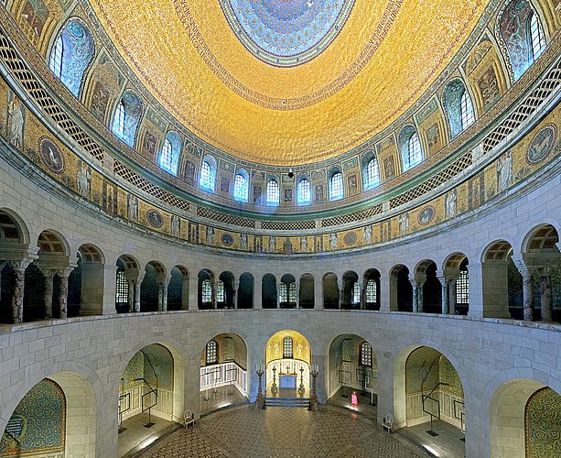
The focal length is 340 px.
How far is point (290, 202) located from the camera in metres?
19.5

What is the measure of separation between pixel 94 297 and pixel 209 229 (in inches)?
275

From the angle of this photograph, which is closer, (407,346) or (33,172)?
(33,172)

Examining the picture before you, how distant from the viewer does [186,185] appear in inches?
614

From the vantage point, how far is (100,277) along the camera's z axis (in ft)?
34.4

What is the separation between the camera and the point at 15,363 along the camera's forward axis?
21.8ft

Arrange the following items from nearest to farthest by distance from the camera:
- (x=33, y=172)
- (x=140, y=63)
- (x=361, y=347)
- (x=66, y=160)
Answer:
(x=33, y=172) → (x=66, y=160) → (x=140, y=63) → (x=361, y=347)

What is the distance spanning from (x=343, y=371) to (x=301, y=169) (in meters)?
12.0

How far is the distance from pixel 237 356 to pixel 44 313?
509 inches

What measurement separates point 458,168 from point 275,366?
1598 cm

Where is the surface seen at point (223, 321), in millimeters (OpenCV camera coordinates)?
(-2790, 4567, 16578)

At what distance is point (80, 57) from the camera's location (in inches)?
386

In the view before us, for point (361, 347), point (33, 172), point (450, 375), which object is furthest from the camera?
point (361, 347)

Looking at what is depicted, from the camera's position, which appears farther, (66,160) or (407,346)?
(407,346)

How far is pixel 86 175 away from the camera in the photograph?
9641 millimetres

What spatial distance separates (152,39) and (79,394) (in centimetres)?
1156

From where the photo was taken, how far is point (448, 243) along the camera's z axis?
11.5 metres

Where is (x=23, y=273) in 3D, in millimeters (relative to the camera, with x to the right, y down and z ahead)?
(-5407, 933, 7090)

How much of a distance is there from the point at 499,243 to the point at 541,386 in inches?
146

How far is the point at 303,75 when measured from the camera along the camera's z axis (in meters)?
16.2

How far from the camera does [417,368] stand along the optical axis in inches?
569

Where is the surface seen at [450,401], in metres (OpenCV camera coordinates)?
(7.20, 7.30, 14.27)

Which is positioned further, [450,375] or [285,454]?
[450,375]
